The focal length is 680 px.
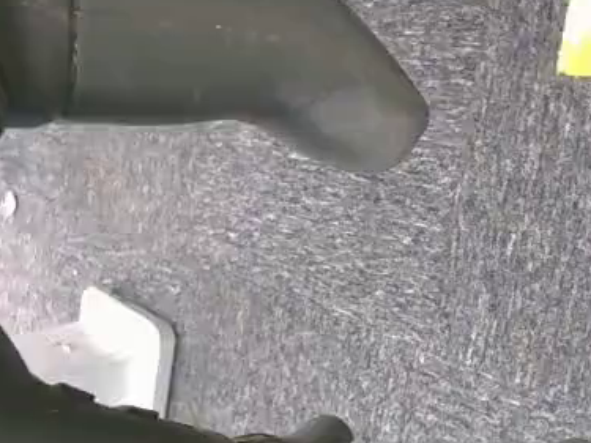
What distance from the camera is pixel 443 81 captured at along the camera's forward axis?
25.87 inches

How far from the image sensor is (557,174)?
1.836 ft

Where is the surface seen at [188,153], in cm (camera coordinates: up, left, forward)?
(8.8, 13.7, 96.5)

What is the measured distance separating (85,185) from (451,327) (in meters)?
0.730

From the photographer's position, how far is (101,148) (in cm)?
113.3

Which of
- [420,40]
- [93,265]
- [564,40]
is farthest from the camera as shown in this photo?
[93,265]

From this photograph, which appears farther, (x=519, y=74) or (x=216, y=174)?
(x=216, y=174)

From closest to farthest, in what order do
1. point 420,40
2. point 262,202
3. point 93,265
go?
point 420,40
point 262,202
point 93,265

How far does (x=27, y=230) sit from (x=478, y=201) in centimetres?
94.9

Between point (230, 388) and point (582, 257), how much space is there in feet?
1.639

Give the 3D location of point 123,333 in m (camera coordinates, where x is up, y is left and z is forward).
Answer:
(-0.165, 0.244, 1.042)

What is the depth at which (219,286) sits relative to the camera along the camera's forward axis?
2.968ft

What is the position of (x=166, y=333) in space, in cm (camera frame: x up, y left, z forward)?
(-15.6, 17.3, 97.7)

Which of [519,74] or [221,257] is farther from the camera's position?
[221,257]

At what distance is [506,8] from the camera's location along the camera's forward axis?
0.609 m

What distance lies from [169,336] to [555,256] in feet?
1.936

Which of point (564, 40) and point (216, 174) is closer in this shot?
point (564, 40)

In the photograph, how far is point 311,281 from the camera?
0.780 metres

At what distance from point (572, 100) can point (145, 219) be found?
2.176 feet

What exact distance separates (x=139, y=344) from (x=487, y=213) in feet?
1.926

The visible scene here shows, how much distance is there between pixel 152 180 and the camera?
3.371 feet

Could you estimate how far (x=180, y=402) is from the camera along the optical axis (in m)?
0.957

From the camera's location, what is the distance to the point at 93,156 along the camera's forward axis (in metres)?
1.153
